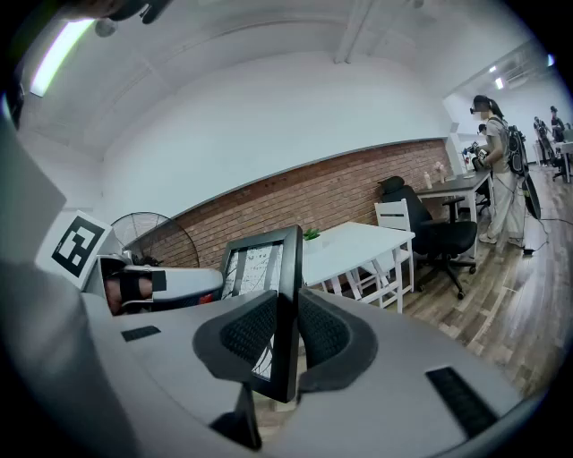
- I want to know how far the spot at <378, 168> is from the camera. Report lengths in m.
- 1.33 m
- Guess how far the small green plant located at <311, 234> is from the lens. Report lengths in m.
- 0.85 m
- Checking: how far is the spot at <350, 220> from my camera right now, in m?
- 1.36 m
- Can you tell me which is farther away, the spot at <303, 195> or the spot at <253, 153>?
- The spot at <303, 195>
- Can you measure the small green plant located at <311, 234> to the spot at <368, 164>, in m?
- 1.17 m
